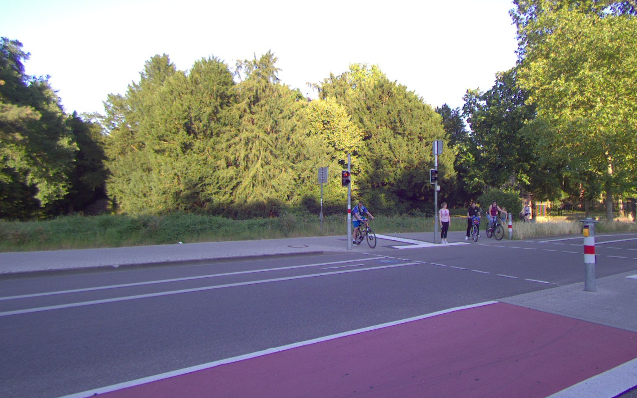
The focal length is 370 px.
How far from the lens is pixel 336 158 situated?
1519 inches

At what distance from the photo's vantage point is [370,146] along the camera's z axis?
40008 millimetres

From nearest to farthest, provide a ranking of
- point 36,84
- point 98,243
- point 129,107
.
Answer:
point 98,243, point 36,84, point 129,107

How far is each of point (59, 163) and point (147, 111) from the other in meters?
9.10

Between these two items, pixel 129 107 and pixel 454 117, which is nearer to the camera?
pixel 129 107

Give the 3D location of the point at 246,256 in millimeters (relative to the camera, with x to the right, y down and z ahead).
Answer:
(-2206, 1702, 11563)

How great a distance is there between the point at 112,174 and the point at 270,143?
17511mm

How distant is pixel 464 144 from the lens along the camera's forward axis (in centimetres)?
4933

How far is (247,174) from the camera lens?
33.2 meters

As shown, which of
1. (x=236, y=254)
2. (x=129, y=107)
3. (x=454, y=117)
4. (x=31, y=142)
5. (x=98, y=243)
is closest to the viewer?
(x=236, y=254)

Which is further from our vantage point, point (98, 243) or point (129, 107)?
point (129, 107)

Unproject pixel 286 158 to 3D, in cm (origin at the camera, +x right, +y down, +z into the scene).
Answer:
(-301, -363, 3508)

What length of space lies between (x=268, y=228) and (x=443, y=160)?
2630 cm

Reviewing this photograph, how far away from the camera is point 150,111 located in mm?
35562

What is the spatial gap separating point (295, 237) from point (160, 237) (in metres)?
5.38

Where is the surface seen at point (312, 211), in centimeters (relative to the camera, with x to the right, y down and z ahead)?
(-51, 109, 3326)

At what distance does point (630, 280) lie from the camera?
708 centimetres

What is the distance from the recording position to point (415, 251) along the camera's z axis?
40.2ft

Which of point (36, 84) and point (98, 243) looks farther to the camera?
point (36, 84)

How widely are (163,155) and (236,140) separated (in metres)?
7.51

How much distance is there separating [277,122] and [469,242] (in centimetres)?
2469

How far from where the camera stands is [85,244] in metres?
13.7

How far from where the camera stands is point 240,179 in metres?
36.2
